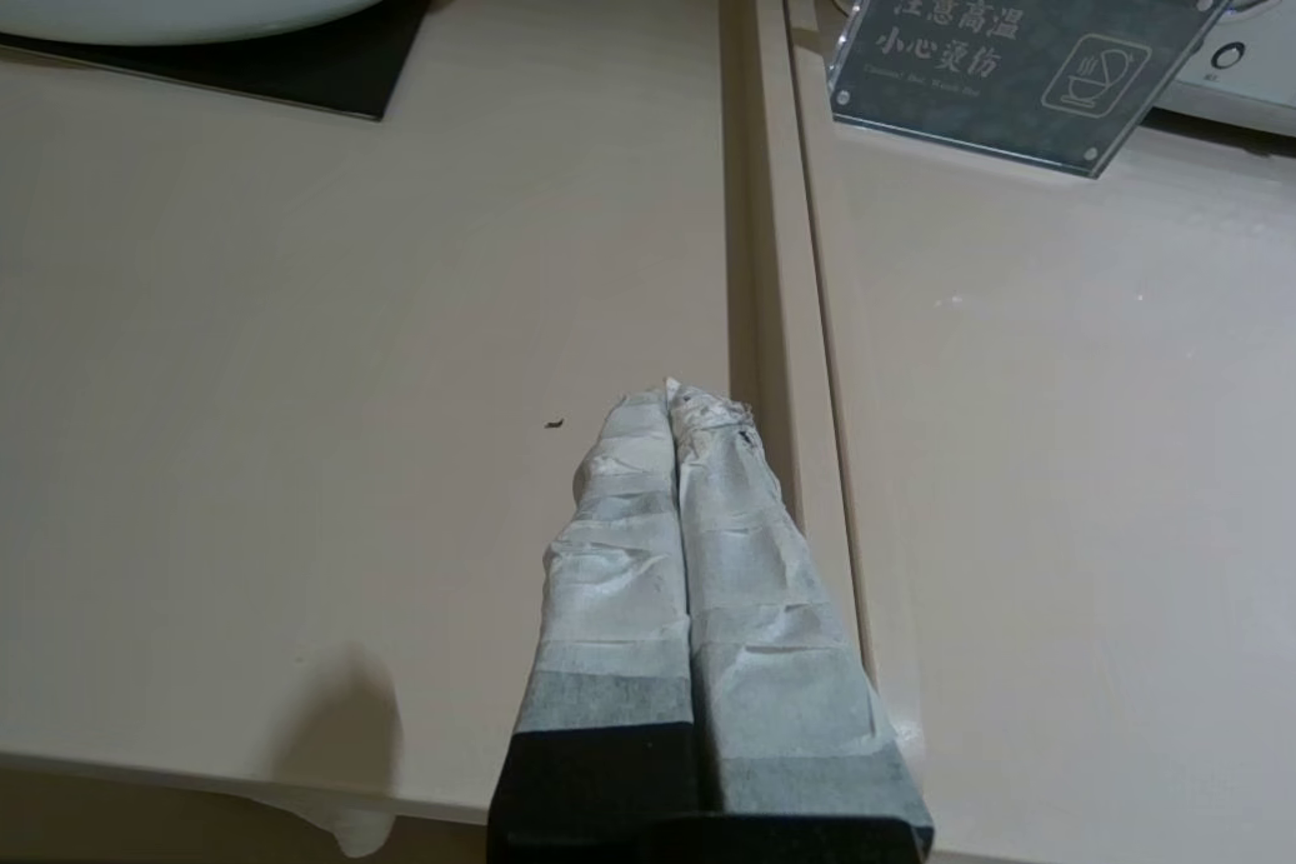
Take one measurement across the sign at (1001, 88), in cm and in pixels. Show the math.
True size ~ 15.2 cm
Endpoints: (830, 88), (1164, 88)
Apparent size = 1164 - 830 = 334 px
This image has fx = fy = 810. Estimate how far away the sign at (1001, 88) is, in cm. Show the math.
Distance = focal length * true size / apparent size = 810 * 15.2 / 334 = 36.9 cm
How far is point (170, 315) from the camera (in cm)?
27.7
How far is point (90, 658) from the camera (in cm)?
21.2
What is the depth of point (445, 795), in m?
0.21
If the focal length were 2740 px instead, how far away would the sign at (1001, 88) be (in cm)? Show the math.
Distance = focal length * true size / apparent size = 2740 * 15.2 / 334 = 124.7 cm
